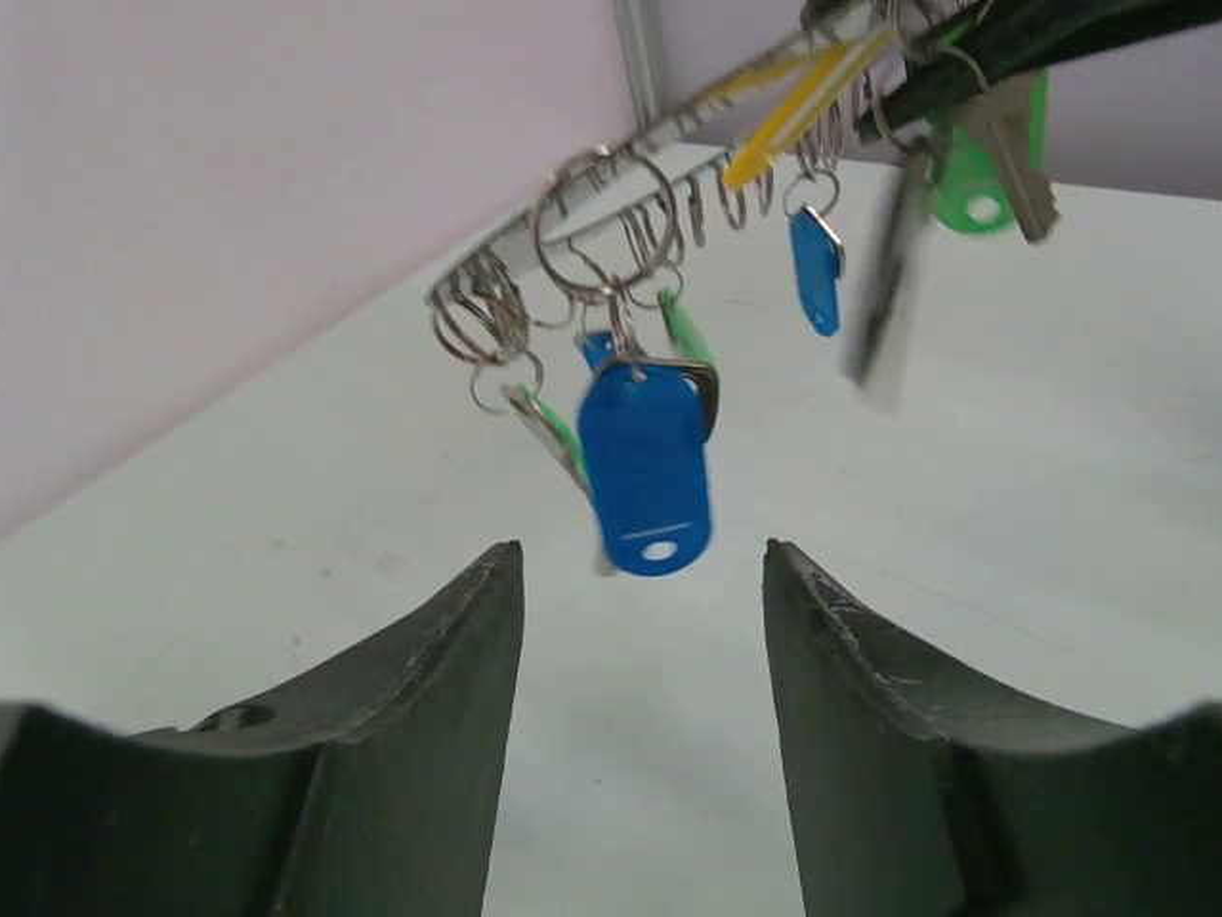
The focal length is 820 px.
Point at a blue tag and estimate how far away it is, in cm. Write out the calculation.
Location: (638, 405)
Edges: (631, 366), (666, 574)
Size in pixels = sqrt((666 - 631)**2 + (574 - 366)**2) = 211 px
True size ~ 3.9 cm
Distance = focal length * true size / size in pixels = 820 * 3.9 / 211 = 15.2 cm
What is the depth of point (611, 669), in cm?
38.6
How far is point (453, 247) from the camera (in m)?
0.776
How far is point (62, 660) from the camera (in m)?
0.457
